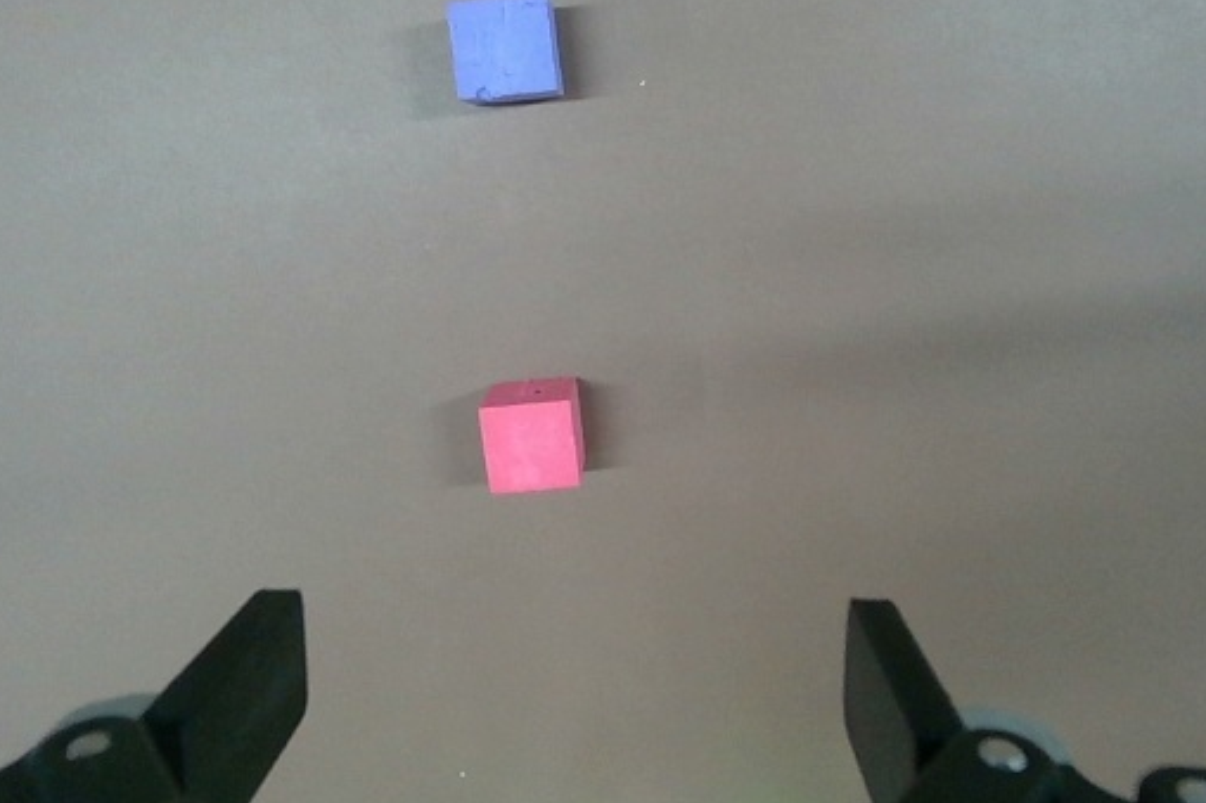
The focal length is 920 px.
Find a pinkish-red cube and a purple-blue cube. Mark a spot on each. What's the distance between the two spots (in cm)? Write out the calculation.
Pinkish-red cube: pixel (529, 418), depth: about 59.0 cm
Purple-blue cube: pixel (503, 39), depth: about 55.3 cm
Gap across the image: about 23.3 cm
Depth gap = 59.0 - 55.3 = 3.7 cm
Total distance = sqrt(gap across the image^2 + depth gap^2) = sqrt(23.3^2 + 3.7^2) = 23.6 cm
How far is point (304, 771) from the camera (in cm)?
69.6
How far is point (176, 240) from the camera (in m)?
0.627
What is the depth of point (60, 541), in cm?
66.3
